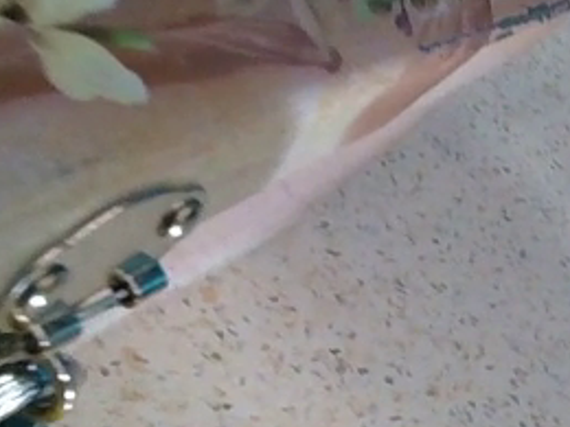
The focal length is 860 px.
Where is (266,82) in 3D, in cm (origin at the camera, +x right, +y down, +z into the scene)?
(-0.2, -1.3, 8.5)

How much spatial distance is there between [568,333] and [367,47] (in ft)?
0.58

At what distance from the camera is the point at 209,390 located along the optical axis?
0.17 m

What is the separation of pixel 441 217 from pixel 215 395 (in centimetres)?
10.1

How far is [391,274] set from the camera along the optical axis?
0.22 meters

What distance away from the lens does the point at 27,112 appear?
0.220 ft

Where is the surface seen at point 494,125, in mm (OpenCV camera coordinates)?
(72, -30, 289)

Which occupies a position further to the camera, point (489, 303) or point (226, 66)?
point (489, 303)

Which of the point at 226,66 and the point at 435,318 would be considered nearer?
the point at 226,66

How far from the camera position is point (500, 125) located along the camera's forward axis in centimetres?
29.2

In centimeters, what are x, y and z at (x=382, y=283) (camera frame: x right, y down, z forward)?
(2.5, 1.7, 21.2)

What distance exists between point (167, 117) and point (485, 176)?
206 millimetres

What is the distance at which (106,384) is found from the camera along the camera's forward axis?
15.4cm

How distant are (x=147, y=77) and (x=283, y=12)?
0.02m

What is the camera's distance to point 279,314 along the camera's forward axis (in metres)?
0.19

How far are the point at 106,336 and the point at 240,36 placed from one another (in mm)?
88

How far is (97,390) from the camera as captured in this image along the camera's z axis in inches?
6.00

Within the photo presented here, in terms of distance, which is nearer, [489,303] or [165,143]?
[165,143]

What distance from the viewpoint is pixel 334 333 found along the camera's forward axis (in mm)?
193

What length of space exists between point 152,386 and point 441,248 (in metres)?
0.10

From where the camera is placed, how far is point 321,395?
0.18 metres
